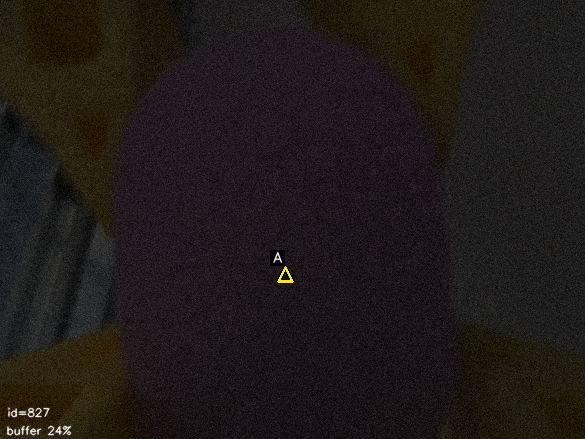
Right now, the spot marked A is 1.4in from the gripper tips.
